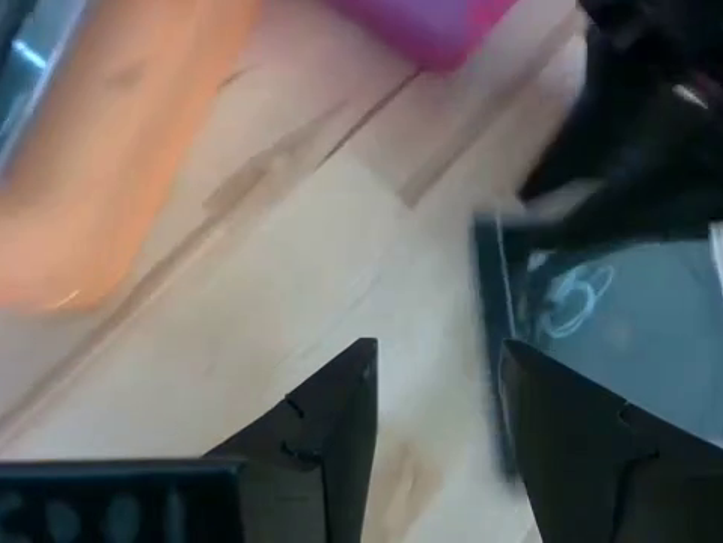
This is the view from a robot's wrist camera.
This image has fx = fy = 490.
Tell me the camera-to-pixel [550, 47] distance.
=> Approximately 27.8 cm.
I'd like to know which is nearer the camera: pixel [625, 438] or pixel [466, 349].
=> Pixel [625, 438].
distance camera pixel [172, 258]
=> Approximately 21.7 cm.
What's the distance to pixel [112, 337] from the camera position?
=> Approximately 20.4 cm.
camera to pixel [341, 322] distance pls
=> Approximately 22.6 cm.
